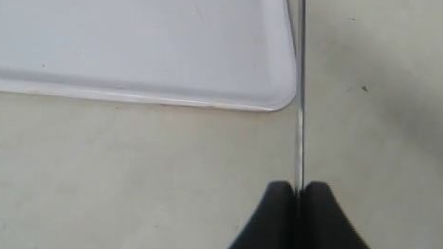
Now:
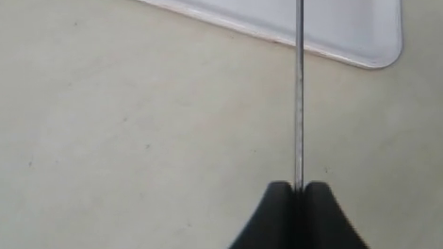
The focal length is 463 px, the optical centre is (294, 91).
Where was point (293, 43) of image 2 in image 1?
[184, 102]
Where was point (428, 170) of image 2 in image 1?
[340, 202]
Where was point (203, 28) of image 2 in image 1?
[83, 106]
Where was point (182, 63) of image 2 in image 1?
[63, 150]
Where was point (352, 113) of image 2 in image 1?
[257, 162]
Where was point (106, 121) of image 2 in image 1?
out of view
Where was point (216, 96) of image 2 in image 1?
[106, 178]
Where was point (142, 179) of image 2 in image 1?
out of view
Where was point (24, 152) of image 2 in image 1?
out of view
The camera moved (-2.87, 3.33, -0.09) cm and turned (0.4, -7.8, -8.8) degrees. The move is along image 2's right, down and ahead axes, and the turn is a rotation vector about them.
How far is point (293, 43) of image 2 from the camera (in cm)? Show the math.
Match in image 1: (184, 102)
Lens distortion: small
With the camera's turn undone = (184, 102) rotated by (-0.4, 7.8, 8.8) degrees = (248, 93)
Disparity in y = 93 − 43 = 50 px
Pixels from centre = 93 − 91 = 2 px
Depth = (focal length × move down − pixels from centre × move ahead) ÷ disparity = (463 × 3.33 − 2 × (-0.09)) ÷ 50 = (1541.79 − (-0.18)) ÷ 50 = 1541.97 ÷ 50 = 30.8 cm
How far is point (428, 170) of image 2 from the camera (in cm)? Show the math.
Match in image 1: (340, 202)
Lens distortion: small
With the camera's turn undone = (340, 202) rotated by (-0.4, 7.8, 8.8) degrees = (386, 219)
Disparity in y = 219 − 170 = 49 px
Pixels from centre = 219 − 91 = 128 px
Depth = (focal length × move down − pixels from centre × move ahead) ÷ disparity = (463 × 3.33 − 128 × (-0.09)) ÷ 49 = (1541.79 − (-11.52)) ÷ 49 = 1553.31 ÷ 49 = 31.7 cm
